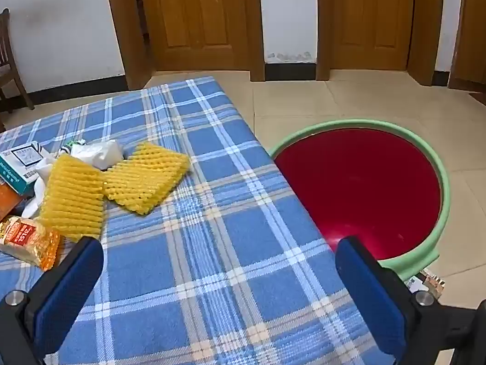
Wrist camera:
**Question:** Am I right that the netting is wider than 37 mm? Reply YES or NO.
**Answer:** YES

